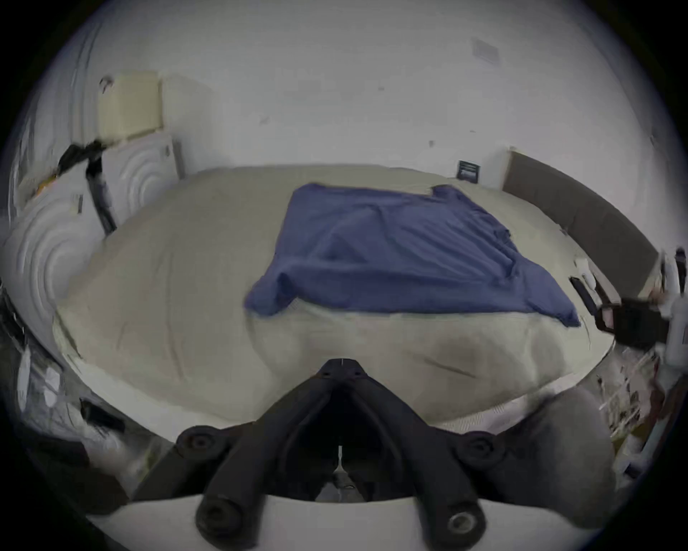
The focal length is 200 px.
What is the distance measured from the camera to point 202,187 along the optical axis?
24.65 inches

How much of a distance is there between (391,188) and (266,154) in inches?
32.69

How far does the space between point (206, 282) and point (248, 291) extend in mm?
76

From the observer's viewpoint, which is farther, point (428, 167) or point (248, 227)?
point (428, 167)

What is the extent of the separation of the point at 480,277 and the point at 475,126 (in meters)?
1.251

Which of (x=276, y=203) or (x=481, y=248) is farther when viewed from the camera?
(x=276, y=203)

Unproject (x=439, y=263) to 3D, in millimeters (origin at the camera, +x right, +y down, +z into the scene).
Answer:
(159, -21, 319)

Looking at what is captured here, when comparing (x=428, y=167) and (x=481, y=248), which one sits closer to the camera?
(x=481, y=248)

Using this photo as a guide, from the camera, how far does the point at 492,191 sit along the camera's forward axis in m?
0.872

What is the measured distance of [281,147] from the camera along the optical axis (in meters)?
0.989

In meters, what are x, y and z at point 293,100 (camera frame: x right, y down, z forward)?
(-0.277, -0.954, 0.813)

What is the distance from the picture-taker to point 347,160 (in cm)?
106.1

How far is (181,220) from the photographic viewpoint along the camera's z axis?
0.410 m

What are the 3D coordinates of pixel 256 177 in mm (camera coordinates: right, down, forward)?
(-355, -398, 705)

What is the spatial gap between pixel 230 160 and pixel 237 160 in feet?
0.171

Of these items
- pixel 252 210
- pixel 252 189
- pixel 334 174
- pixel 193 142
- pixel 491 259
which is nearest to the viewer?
pixel 491 259

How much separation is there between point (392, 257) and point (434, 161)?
3.683 ft

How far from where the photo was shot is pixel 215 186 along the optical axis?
620mm

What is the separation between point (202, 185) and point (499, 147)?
5.721ft

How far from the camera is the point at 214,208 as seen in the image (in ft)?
1.491

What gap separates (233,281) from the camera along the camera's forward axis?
268 millimetres

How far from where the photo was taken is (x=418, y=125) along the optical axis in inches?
36.12

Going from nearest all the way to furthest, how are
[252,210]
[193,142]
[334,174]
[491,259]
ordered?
[491,259], [252,210], [334,174], [193,142]
